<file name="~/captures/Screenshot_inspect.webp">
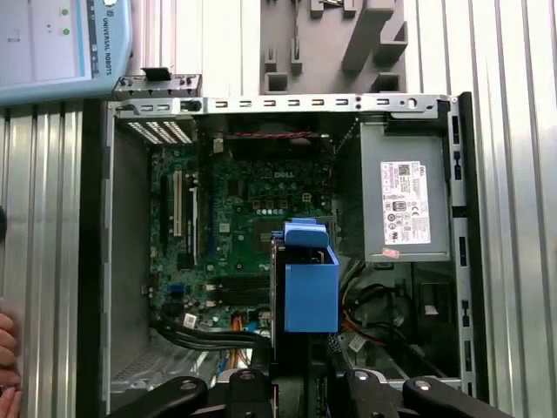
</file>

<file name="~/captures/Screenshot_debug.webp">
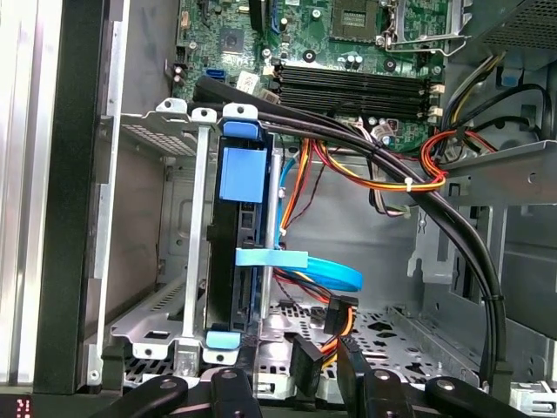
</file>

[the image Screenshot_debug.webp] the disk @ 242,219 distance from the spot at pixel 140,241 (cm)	12
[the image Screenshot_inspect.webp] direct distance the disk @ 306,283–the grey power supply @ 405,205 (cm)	23
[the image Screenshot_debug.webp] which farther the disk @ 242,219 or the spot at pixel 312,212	spot at pixel 312,212
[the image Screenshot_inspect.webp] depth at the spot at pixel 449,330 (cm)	32
